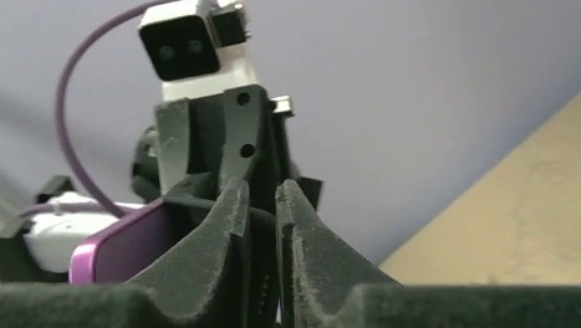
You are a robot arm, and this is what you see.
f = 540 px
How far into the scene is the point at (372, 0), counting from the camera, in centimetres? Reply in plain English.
In this image, the depth of the point at (372, 0) is roughly 69.1 cm.
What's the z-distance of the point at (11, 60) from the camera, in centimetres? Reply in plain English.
The z-distance from the camera to the point at (11, 60) is 73.8 cm.
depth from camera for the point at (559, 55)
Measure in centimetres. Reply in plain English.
Relative to the camera, the point at (559, 55) sits at a depth of 70.7 cm.
